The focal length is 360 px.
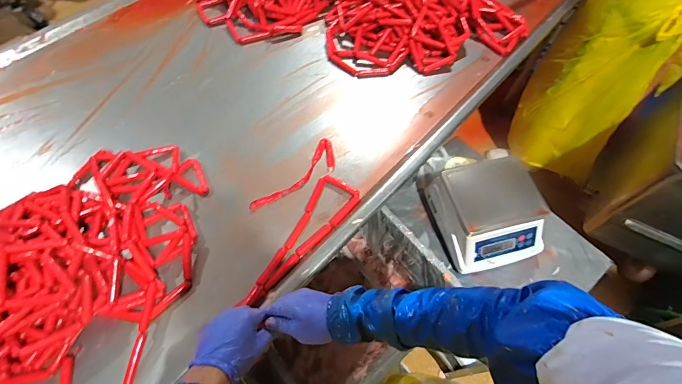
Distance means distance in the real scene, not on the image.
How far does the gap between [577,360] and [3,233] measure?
0.97m

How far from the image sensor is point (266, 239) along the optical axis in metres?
0.82

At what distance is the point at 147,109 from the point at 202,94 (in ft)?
0.51

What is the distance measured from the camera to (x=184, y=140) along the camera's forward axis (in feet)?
3.06

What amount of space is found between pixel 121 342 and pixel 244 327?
15.87 inches

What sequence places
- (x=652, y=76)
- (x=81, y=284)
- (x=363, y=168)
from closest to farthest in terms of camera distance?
(x=81, y=284) < (x=363, y=168) < (x=652, y=76)

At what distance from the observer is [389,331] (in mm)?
491

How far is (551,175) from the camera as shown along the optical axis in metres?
1.75

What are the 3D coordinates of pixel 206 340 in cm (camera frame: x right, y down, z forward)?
(-19.0, 21.1, 51.5)

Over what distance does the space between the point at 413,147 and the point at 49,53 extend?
1147mm

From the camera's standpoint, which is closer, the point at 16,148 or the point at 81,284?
the point at 81,284

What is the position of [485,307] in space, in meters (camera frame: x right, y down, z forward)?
(0.180, 0.145, 0.453)

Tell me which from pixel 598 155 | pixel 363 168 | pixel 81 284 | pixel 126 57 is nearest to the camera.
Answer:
pixel 81 284

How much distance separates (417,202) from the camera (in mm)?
1028

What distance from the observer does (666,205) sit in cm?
116.8

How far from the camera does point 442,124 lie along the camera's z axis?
94.5cm

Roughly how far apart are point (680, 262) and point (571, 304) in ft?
4.38

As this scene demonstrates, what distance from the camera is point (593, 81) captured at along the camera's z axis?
4.559 feet

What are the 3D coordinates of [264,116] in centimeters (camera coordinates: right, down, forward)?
(-21.0, -20.6, 99.1)

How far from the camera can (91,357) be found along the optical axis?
69.6cm

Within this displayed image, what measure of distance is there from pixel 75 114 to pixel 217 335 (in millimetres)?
891
